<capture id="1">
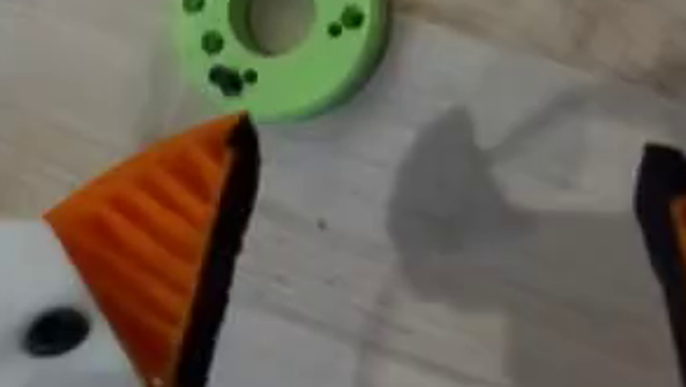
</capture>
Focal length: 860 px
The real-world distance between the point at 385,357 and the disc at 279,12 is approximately 152 mm.
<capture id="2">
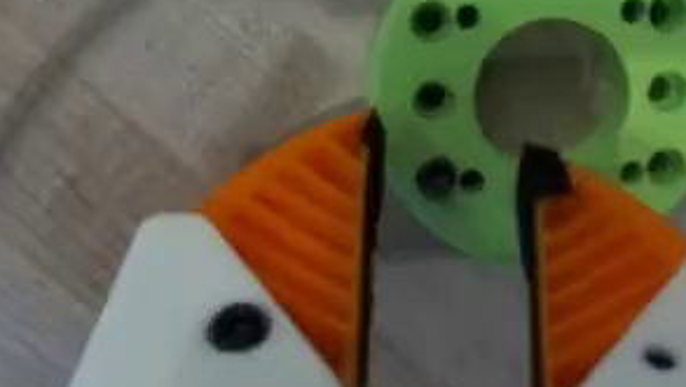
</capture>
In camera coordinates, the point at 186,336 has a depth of 149 mm.
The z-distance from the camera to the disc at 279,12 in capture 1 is 367 mm.
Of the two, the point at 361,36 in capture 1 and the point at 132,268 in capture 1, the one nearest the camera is the point at 132,268 in capture 1.
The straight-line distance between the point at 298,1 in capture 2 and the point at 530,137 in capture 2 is 69 mm.
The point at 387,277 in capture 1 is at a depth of 363 mm.
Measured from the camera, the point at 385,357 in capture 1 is 365 mm away.
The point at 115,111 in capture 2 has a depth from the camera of 224 mm.
